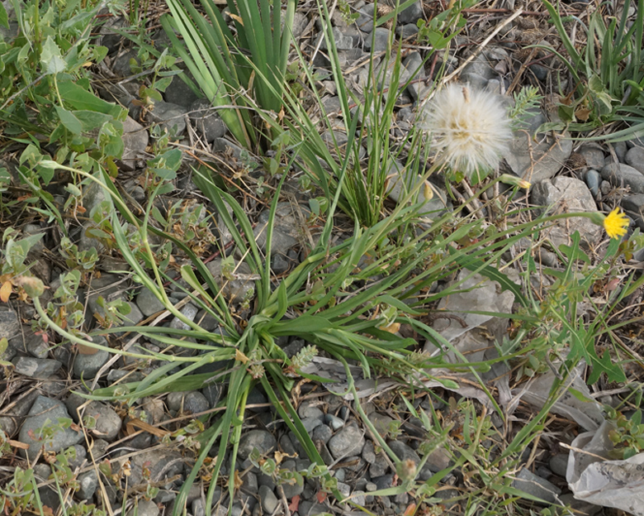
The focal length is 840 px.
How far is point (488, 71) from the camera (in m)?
0.868
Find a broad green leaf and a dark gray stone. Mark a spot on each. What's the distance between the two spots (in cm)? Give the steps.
Broad green leaf: pixel (86, 99), depth: about 69.7 cm
Dark gray stone: pixel (44, 421), depth: about 65.0 cm
Difference across the image: about 25.7 cm
Depth difference = 69.7 - 65.0 = 4.7 cm
Straight-line distance = sqrt(difference across the image^2 + depth difference^2) = sqrt(25.7^2 + 4.7^2) = 26.1 cm
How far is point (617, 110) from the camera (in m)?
0.853
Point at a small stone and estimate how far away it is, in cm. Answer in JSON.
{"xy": [537, 154], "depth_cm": 84.2}
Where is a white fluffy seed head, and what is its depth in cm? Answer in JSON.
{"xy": [467, 128], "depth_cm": 59.1}
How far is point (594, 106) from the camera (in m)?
0.840
